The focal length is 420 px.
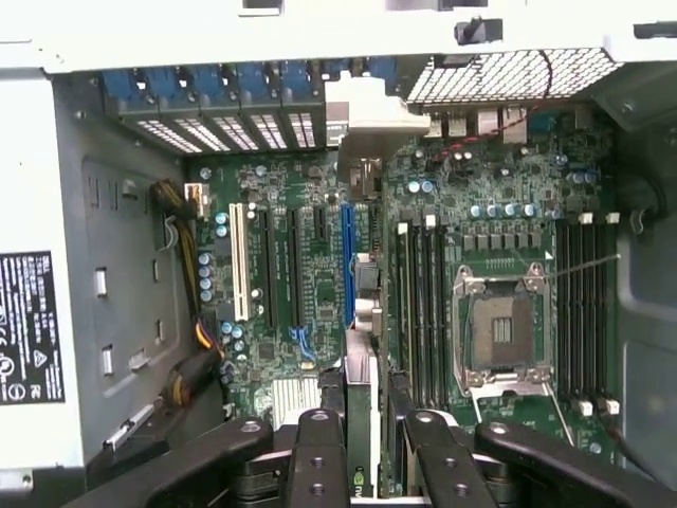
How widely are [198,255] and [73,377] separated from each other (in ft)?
0.491

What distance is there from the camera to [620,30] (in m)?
0.180

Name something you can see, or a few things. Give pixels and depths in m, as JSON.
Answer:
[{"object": "gpu", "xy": [361, 381], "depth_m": 0.139}]

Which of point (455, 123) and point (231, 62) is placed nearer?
point (231, 62)

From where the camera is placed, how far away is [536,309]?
32.0 centimetres

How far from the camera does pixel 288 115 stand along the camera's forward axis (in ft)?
0.726

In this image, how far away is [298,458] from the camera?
0.278 ft

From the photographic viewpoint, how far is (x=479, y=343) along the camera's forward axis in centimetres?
31.9

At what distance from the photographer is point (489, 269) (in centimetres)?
31.8

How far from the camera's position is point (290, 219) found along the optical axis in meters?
0.306

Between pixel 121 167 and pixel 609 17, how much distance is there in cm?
24.5

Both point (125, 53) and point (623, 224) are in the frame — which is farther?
point (623, 224)

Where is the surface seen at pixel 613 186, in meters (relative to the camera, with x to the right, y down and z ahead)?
(0.212, -0.056, 0.317)

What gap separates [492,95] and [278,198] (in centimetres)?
16.2

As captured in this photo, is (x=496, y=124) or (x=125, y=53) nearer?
(x=125, y=53)

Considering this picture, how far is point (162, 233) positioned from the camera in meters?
0.272

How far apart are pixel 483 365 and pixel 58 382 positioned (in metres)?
0.274

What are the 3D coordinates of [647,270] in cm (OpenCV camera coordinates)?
(22.1, 0.8, 29.4)
